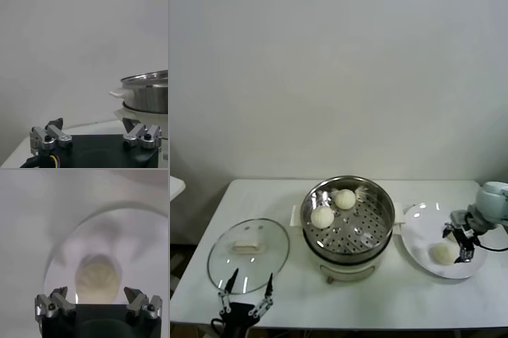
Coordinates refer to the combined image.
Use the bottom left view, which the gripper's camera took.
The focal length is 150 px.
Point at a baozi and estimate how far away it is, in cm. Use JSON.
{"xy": [97, 279], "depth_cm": 28.6}
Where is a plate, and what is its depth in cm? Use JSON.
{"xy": [160, 252], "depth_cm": 29.9}
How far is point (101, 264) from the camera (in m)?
0.286
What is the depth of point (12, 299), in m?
0.275
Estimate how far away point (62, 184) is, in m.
0.285
